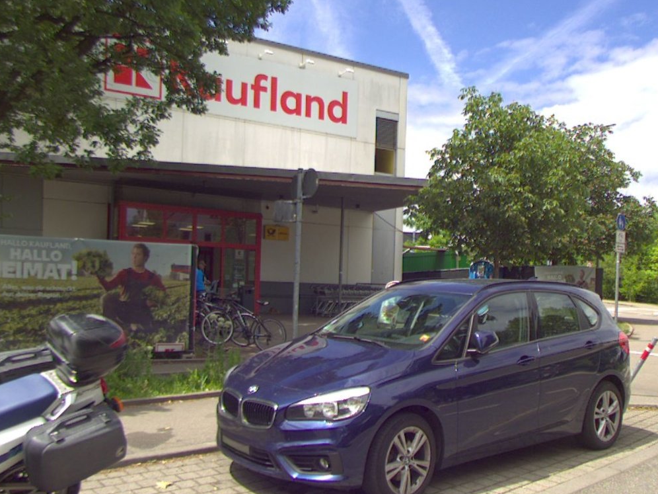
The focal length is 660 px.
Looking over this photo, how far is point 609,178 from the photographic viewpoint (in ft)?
89.1

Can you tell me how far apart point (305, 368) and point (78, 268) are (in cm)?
735

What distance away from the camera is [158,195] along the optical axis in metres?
24.2

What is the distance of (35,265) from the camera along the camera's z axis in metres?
10.6

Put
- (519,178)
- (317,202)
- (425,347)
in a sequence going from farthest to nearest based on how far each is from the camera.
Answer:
(317,202) → (519,178) → (425,347)

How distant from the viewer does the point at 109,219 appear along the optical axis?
23.1 meters

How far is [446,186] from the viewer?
687 inches

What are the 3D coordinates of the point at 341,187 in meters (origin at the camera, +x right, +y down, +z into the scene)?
(0.44, -1.93, 22.65)

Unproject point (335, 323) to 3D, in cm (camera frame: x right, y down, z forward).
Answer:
(6, 68, 601)

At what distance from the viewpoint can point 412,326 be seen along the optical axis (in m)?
6.71

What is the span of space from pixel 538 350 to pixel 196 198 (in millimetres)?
20759

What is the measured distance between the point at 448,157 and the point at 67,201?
42.3 ft

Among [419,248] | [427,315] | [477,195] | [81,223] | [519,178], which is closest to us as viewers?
[427,315]

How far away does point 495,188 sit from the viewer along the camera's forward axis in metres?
16.8

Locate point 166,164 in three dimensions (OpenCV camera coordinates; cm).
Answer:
(-512, -247, 2111)

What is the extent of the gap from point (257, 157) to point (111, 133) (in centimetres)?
1640

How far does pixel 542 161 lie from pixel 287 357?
607 inches

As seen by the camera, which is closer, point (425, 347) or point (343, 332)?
point (425, 347)

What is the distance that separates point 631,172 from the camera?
27.0m

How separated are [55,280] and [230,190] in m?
13.6

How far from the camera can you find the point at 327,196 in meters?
24.9

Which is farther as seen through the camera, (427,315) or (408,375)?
(427,315)

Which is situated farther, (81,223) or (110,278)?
(81,223)
